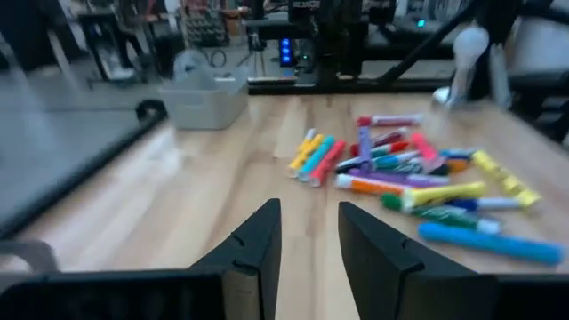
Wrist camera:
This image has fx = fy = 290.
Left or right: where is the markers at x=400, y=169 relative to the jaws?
Right
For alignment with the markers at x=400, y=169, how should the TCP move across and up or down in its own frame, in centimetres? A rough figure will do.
Right 16 centimetres and down 10 centimetres
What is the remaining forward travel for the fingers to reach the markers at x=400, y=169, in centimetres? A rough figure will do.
Around 30 centimetres
